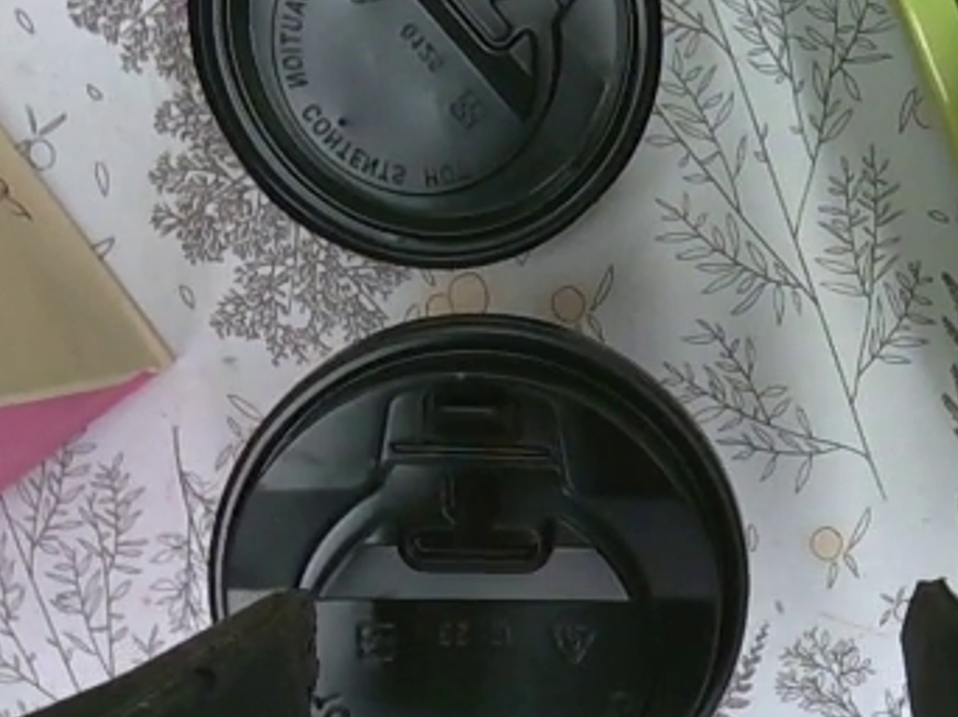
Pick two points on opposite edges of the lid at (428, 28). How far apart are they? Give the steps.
True span: about 9.3 cm
Opposite edges: (191, 28), (659, 28)
Span in the image = 659 - 191 = 468 px
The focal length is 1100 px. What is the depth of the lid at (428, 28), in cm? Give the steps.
Depth = focal length * true span / span in the image = 1100 * 9.3 / 468 = 21.9 cm
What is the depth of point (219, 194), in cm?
26.0
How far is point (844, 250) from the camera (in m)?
0.266
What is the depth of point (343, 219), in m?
0.235
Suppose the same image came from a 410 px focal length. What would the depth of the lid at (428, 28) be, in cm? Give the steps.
Depth = focal length * true span / span in the image = 410 * 9.3 / 468 = 8.1 cm
